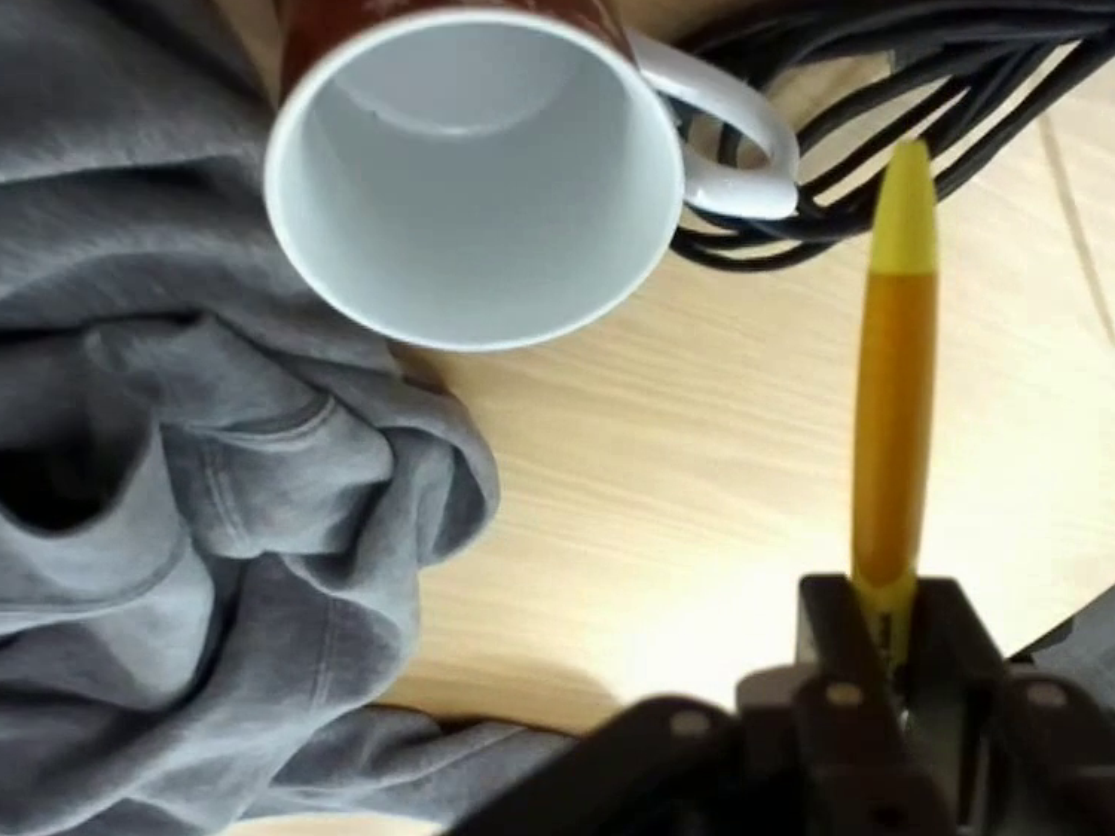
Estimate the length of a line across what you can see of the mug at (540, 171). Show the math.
Real size ≈ 13.1 cm
Endpoints: (263, 171), (796, 171)
Apparent size = 796 - 263 = 533 px
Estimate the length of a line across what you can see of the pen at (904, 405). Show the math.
Real size ≈ 1.1 cm
Endpoints: (856, 402), (933, 407)
Apparent size = √((933 - 856)² + (407 - 402)²) = 77 px
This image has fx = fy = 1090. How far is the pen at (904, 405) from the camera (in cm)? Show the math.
Distance from the camera = focal length · real size / apparent size = 1090 · 1.1 / 77 = 15.6 cm
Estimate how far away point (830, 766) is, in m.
0.107
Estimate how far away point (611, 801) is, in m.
0.107
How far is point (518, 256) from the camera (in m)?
0.292
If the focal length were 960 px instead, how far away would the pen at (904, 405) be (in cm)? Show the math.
Distance from the camera = focal length · real size / apparent size = 960 · 1.1 / 77 = 13.7 cm
